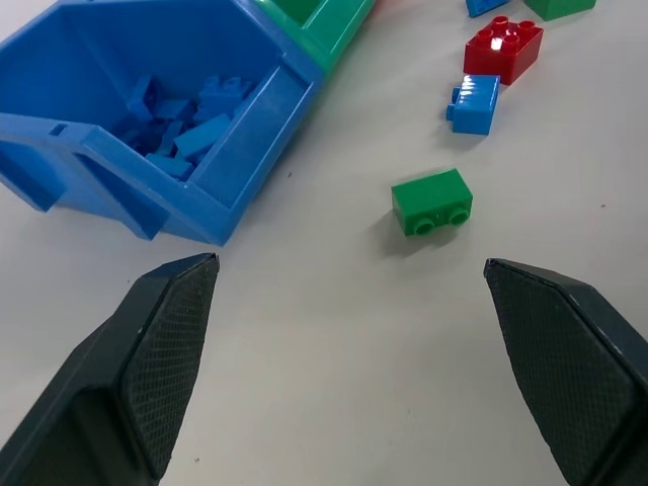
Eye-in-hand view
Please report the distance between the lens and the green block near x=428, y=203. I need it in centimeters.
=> Its depth is about 17.8 centimeters.
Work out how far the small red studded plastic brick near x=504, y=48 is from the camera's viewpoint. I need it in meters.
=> The depth is 0.229 meters.
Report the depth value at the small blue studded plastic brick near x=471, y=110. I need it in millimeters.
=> Estimated at 213 millimeters.
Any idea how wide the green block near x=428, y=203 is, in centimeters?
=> I'd say 2.3 centimeters.
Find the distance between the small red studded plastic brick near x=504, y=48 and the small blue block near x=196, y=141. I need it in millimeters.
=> Best guess: 184 millimeters.
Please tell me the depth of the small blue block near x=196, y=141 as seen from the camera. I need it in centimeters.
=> Looks like 22.3 centimeters.
